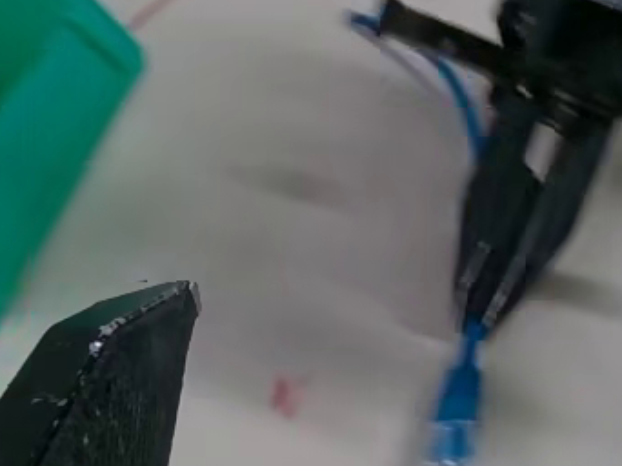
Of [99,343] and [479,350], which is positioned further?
[479,350]

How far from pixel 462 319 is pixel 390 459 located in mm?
49

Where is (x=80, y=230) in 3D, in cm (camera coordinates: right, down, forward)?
(-7.4, -0.1, 24.1)

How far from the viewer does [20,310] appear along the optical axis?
0.218 metres

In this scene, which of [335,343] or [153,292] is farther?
[335,343]

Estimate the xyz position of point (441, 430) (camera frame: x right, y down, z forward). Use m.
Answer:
(0.035, 0.053, 0.189)

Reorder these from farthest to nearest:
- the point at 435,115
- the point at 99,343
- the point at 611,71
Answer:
the point at 435,115
the point at 611,71
the point at 99,343

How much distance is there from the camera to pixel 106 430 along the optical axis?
72mm

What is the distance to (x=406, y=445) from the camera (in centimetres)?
18.7

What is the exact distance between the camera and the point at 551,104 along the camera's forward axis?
0.201 meters

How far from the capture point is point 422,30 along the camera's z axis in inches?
9.40

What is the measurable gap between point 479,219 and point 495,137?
0.025 metres

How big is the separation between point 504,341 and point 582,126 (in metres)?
0.066

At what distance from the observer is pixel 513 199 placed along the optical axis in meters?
0.205

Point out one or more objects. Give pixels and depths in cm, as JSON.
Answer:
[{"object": "plug", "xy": [437, 463], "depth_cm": 18.2}]

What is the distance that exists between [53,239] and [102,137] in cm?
3.7

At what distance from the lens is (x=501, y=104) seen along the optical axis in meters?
0.211

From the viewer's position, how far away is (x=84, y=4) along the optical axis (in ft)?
0.756
